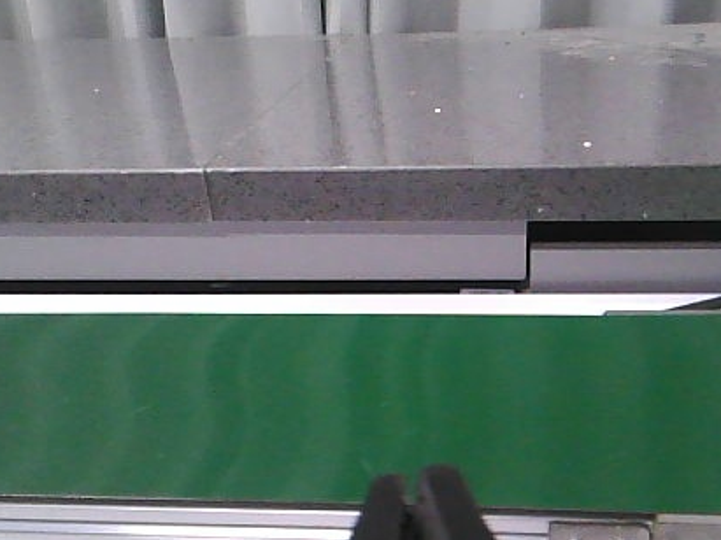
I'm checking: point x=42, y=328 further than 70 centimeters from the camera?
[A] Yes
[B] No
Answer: B
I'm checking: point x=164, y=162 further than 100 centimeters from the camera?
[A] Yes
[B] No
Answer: B
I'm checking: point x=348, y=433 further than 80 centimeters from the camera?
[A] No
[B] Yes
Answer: A
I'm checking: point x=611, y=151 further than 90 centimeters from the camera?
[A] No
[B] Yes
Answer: A
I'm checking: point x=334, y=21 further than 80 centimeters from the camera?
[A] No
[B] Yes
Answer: B
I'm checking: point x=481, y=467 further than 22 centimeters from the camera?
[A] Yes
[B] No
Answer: A
